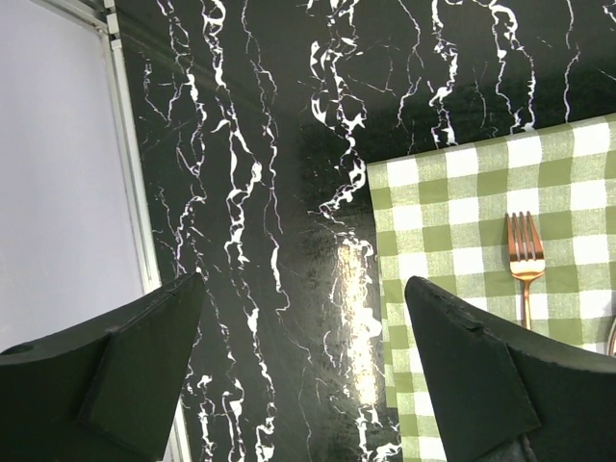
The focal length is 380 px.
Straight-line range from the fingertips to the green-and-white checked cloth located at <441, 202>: 234 mm.
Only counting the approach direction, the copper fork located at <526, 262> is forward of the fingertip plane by 110 mm.
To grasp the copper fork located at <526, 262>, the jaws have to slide right.
